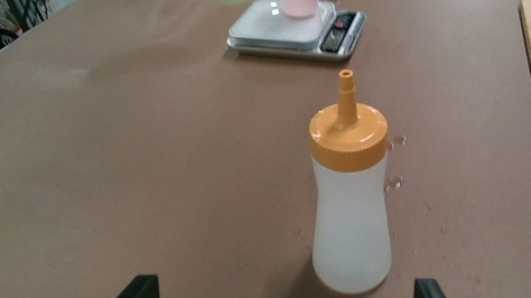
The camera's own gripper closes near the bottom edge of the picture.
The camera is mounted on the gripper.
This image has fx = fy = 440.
tool tip to the bottle at 350,131 along axis ... 127mm
TCP vertical move in camera frame for the bottle at 350,131 ... up
the bottle at 350,131 L/R of the jaws ... right
